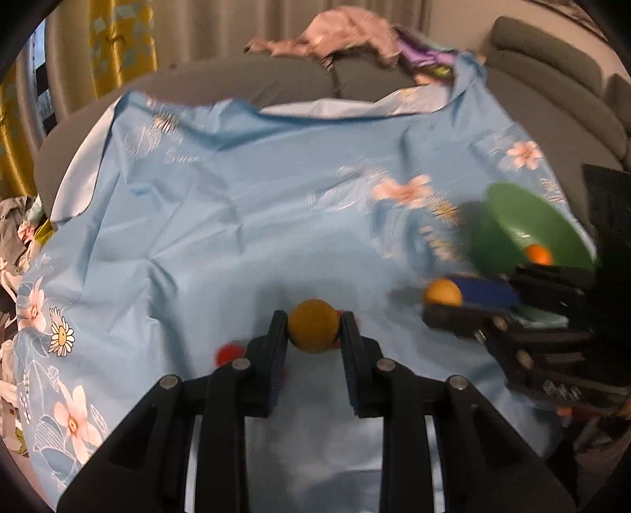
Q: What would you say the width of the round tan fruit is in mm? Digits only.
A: 25
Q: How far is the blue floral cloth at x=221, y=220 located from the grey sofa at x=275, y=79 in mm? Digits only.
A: 392
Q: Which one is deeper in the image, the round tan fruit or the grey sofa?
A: grey sofa
